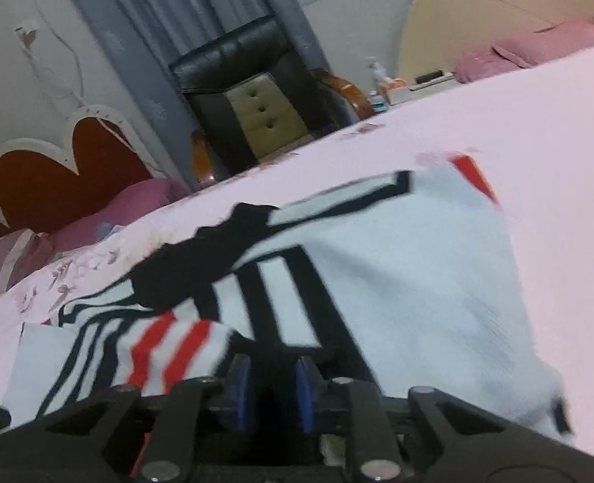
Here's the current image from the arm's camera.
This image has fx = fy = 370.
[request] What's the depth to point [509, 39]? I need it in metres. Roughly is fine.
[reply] 1.19 m
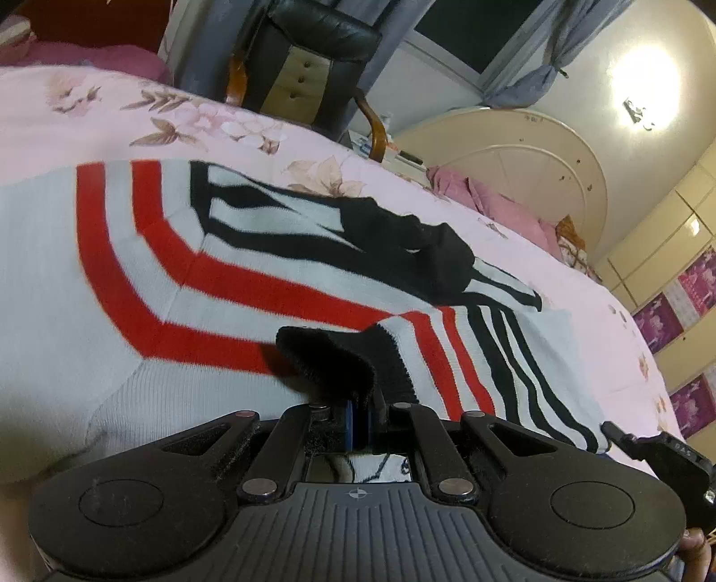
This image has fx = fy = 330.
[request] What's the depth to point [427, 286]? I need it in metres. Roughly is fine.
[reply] 0.24 m
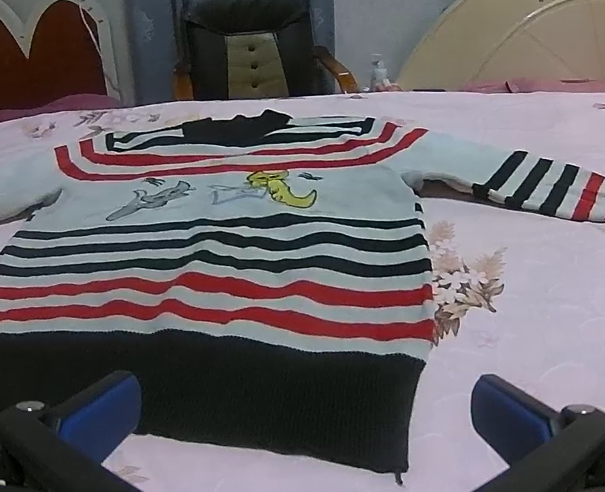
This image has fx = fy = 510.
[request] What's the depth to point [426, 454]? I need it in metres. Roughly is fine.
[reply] 0.22 m
